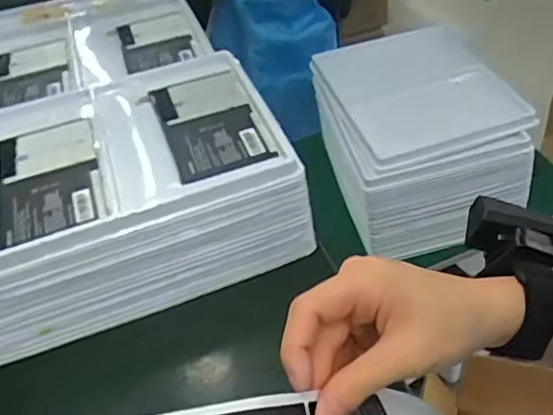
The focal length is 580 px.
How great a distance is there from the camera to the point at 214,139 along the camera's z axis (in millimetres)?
565

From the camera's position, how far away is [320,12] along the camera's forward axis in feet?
3.58

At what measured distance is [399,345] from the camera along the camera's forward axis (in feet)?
1.00

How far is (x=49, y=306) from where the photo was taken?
520 mm

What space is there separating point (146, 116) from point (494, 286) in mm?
399

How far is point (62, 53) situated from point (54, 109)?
0.18m

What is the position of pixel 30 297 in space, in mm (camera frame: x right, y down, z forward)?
(-205, 76, 510)

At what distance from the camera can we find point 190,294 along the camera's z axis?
569 millimetres

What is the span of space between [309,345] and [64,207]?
12.24 inches

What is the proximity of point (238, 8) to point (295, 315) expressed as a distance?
2.938ft

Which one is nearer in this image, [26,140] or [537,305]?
[537,305]

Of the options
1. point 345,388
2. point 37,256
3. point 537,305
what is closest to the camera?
point 345,388

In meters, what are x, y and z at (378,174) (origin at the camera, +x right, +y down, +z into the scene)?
(0.135, -0.043, 0.759)

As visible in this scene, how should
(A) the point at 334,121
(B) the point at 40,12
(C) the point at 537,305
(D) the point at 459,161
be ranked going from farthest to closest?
1. (B) the point at 40,12
2. (A) the point at 334,121
3. (D) the point at 459,161
4. (C) the point at 537,305

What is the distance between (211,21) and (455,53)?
0.45m

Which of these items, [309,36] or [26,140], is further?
[309,36]

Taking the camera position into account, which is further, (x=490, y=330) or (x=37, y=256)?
(x=37, y=256)

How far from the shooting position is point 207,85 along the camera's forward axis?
64.1 cm

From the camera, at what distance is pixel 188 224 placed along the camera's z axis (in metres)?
0.53

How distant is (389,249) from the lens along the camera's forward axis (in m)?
0.82

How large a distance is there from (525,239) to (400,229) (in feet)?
1.48

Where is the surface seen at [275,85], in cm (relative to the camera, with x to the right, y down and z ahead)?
(0.0, -23.3, 112.5)

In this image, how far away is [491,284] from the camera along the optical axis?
341 mm
